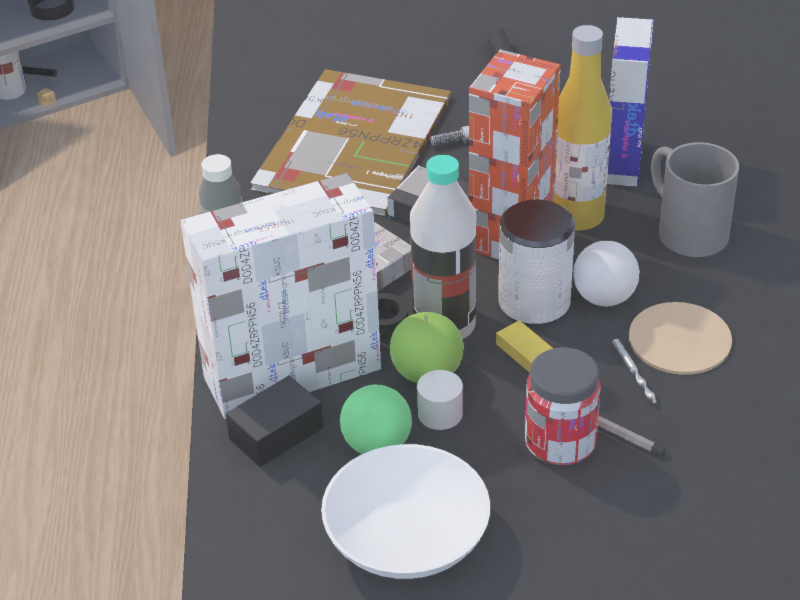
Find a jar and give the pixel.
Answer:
(562,406)

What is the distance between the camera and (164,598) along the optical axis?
2.43 metres

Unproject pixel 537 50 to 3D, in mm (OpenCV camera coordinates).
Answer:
(171, -311, 2022)

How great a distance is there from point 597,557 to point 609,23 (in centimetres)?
86.6

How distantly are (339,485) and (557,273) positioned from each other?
1.057 ft

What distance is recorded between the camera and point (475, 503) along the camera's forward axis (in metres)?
1.44

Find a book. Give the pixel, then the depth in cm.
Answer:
(354,136), 188.0 cm

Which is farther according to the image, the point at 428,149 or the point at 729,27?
the point at 729,27

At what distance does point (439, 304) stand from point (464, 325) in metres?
0.04

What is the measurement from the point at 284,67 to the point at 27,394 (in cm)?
100.3

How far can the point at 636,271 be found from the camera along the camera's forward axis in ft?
5.37

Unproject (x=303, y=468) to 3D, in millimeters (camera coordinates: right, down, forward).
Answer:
(-90, 157, 1512)

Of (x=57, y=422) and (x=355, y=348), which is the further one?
(x=57, y=422)

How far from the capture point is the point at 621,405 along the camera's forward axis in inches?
61.48

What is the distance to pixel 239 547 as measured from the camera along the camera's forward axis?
1444mm

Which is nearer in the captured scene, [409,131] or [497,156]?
[497,156]

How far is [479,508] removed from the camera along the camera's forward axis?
4.712 feet

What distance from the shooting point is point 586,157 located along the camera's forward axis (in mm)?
1693

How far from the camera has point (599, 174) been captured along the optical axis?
1.72m
